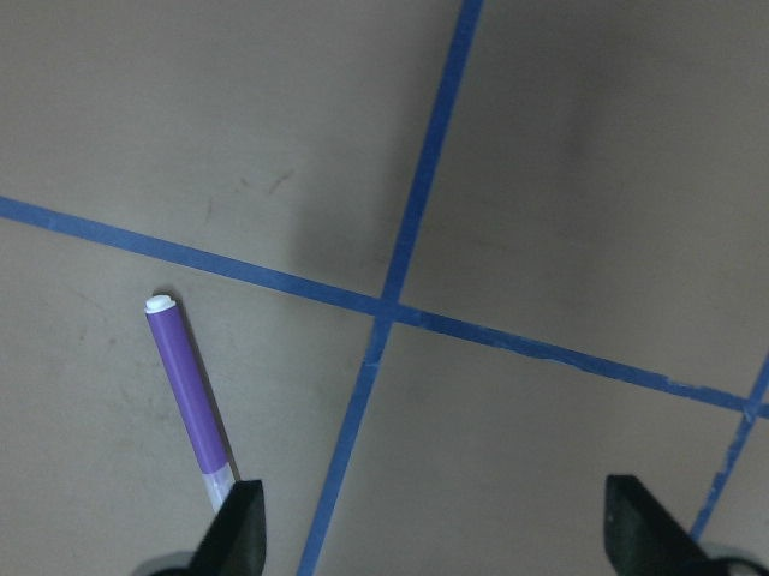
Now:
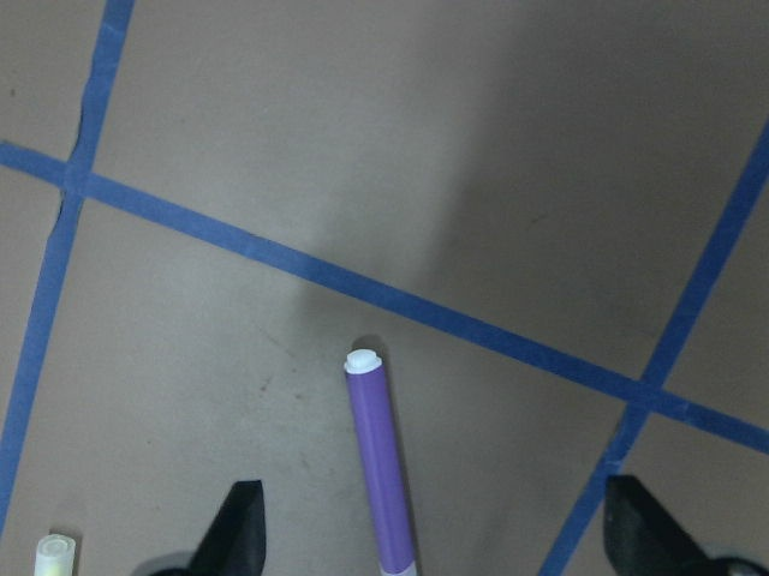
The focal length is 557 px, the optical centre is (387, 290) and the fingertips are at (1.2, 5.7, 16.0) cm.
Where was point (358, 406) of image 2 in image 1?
[160, 339]
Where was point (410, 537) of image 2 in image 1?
[221, 443]
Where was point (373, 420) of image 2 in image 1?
[172, 350]
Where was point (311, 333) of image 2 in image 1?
[115, 287]
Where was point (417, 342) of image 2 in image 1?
[204, 286]
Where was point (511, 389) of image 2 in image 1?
[284, 315]
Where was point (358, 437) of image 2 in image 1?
[164, 364]
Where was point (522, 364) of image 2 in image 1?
[288, 295]
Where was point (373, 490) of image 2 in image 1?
[183, 405]
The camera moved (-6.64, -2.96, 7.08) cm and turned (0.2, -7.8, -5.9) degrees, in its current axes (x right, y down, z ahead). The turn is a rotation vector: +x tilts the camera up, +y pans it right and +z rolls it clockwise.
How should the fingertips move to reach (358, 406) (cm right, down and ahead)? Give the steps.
Match in image 1: (160, 339)
Lens distortion: small
Corrected for the turn = (160, 339) rotated by (-0.2, 7.8, 5.9) degrees = (240, 320)
Parallax in x = 240 - 358 = -118 px
Pixels from centre = 240 - 387 = -147 px
Depth = (focal length * move right - pixels from centre * move ahead) / parallax = (557 * (-6.64) - (-147) * 7.08) / (-118) = (-3698.48 - (-1040.76)) / (-118) = -2657.72 / (-118) = 22.5 cm
Right of the camera = (x - centre x) * depth / focal length = (358 - 387) * 22.5 / 557 = -1.2 cm
Down from the camera = (y - centre y) * depth / focal length = (406 - 290) * 22.5 / 557 = 4.7 cm
From the fingertips = (right, down, depth) - fingertips = (-1.2, 4.7, 22.5) - (1.2, 5.7, 16.0) = (-2.4, -1.0, 6.5) cm
Would closing now pinch that exact spot? no
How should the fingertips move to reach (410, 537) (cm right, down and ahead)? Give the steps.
Match in image 1: (221, 443)
Lens distortion: small
Corrected for the turn = (221, 443) rotated by (-0.2, 7.8, 5.9) degrees = (286, 427)
Parallax in x = 286 - 410 = -124 px
Pixels from centre = 286 - 387 = -101 px
Depth = (focal length * move right - pixels from centre * move ahead) / parallax = (557 * (-6.64) - (-101) * 7.08) / (-124) = (-3698.48 - (-715.08)) / (-124) = -2983.4 / (-124) = 24.1 cm
Right of the camera = (x - centre x) * depth / focal length = (410 - 387) * 24.1 / 557 = 1.0 cm
Down from the camera = (y - centre y) * depth / focal length = (537 - 290) * 24.1 / 557 = 10.7 cm
From the fingertips = (right, down, depth) - fingertips = (1.0, 10.7, 24.1) - (1.2, 5.7, 16.0) = (-0.2, 5.0, 8.1) cm
Would closing now pinch that exact spot? no
